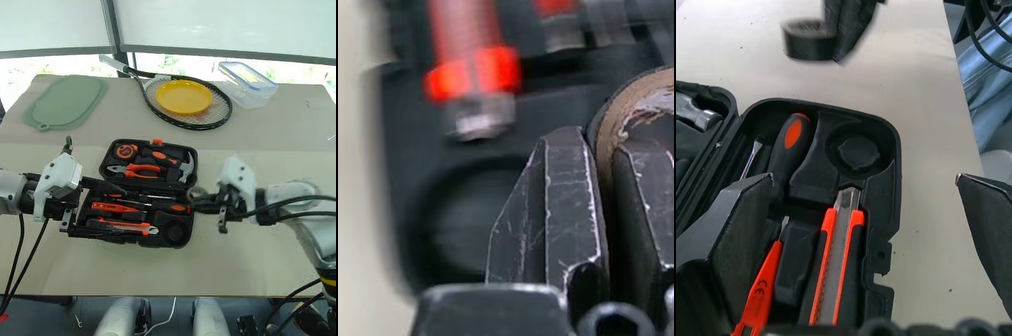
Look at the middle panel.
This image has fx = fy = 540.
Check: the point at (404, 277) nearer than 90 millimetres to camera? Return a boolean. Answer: false
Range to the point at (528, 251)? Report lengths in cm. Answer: 6.7 centimetres from the camera.
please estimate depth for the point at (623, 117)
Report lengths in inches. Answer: The camera is 3.8 inches from the point at (623, 117).
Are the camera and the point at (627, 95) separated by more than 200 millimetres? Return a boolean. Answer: false
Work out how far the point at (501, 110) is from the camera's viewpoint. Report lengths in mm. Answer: 206 millimetres from the camera.
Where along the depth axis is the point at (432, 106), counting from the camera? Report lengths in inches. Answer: Approximately 8.2 inches.
